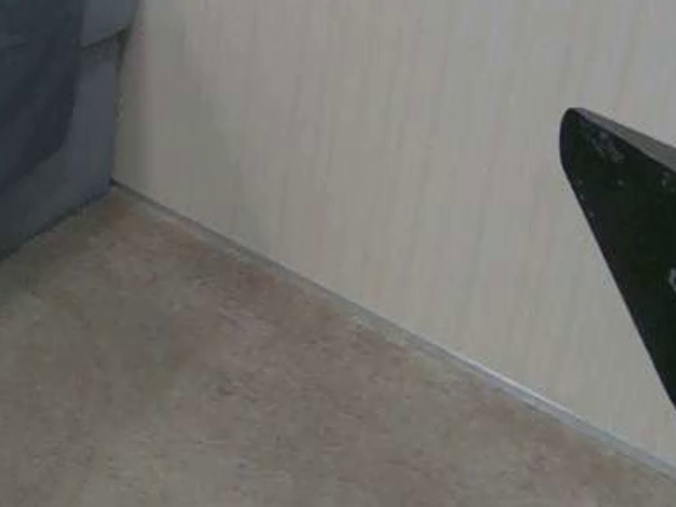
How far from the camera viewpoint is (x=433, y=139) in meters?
0.882

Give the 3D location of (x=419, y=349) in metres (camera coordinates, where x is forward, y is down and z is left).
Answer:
(0.938, 0.074, -0.081)

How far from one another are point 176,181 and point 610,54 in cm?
51.7

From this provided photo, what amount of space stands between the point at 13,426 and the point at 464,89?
484mm

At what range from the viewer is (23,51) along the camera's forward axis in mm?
836

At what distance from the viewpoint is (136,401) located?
2.586 feet

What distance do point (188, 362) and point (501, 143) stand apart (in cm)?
34.1

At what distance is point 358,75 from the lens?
2.923 feet

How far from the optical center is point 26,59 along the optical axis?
0.843m

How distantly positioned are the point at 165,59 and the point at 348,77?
0.805 feet

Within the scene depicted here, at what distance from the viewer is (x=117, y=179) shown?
1.077 metres

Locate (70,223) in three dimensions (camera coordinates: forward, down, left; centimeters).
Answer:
(99.5, -2.5, 32.3)

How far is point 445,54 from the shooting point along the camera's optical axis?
0.835 meters

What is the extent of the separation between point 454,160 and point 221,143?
0.937 feet

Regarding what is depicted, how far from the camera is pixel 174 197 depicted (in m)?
1.055

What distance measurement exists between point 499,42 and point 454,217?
0.525 feet

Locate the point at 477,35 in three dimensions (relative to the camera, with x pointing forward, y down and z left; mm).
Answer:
(810, -151, -124)

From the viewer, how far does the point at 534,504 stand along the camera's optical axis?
2.601 feet
